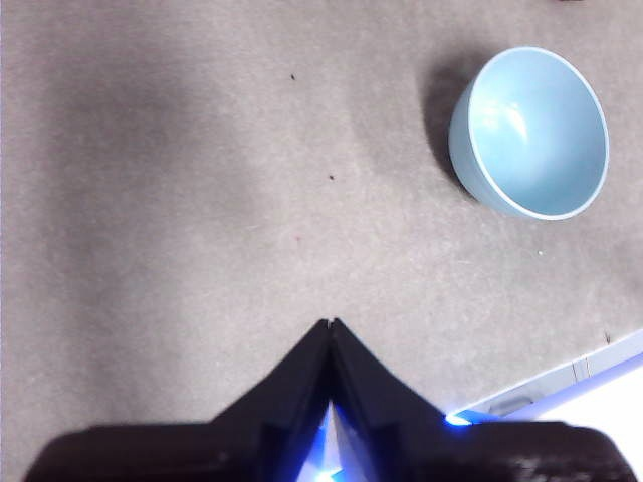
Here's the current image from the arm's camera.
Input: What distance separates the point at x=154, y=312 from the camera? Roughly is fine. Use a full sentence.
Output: The distance from the camera to the point at x=154, y=312 is 266 mm.
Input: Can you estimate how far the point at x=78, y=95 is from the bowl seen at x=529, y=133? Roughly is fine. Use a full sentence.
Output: The 3D distance between the bowl seen at x=529, y=133 and the point at x=78, y=95 comes to 318 mm.
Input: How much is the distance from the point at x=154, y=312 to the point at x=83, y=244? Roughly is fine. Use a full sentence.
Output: The vector from the point at x=154, y=312 to the point at x=83, y=244 has a length of 54 mm.
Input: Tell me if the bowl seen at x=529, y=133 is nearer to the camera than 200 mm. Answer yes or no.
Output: No
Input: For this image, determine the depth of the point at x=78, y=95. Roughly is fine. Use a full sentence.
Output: As far as I can tell, the point at x=78, y=95 is 265 mm from the camera.
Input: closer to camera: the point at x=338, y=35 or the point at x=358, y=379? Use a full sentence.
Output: For the point at x=338, y=35 versus the point at x=358, y=379, closer to the camera is the point at x=358, y=379.
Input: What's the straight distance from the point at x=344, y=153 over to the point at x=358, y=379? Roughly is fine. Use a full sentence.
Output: A string stretched from the point at x=344, y=153 to the point at x=358, y=379 would measure 243 mm.
